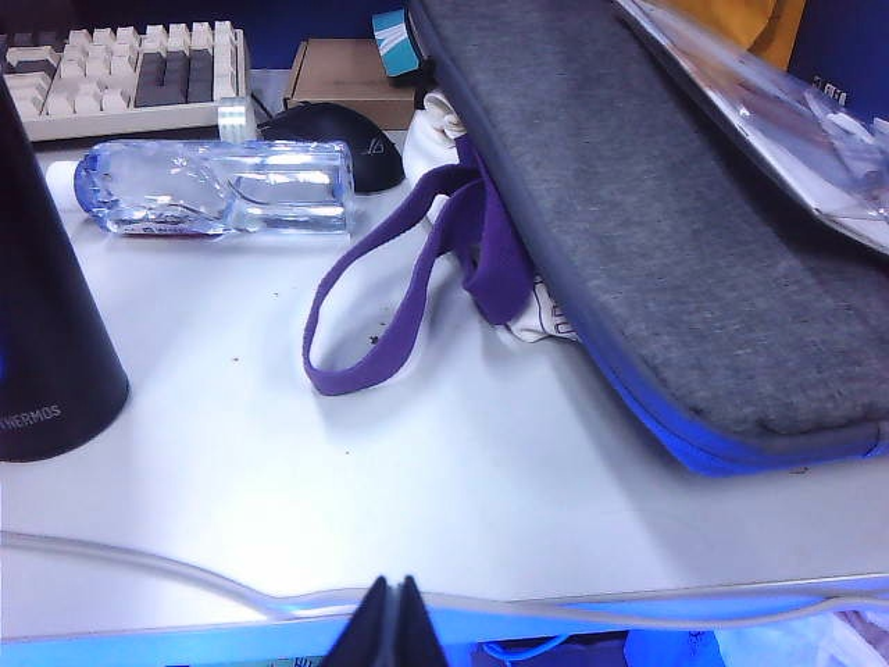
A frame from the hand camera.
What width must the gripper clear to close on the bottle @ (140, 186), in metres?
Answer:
Roughly 0.055 m.
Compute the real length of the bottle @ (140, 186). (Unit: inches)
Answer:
Roughly 6.4 in.
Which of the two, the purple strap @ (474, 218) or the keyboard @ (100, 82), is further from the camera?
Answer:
The keyboard.
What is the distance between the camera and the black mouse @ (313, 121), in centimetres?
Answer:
Roughly 46.2 cm.
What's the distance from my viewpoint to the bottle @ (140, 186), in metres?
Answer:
Roughly 0.374 m.
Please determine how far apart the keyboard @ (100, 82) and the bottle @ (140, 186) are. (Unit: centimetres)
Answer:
Roughly 18.9 cm.
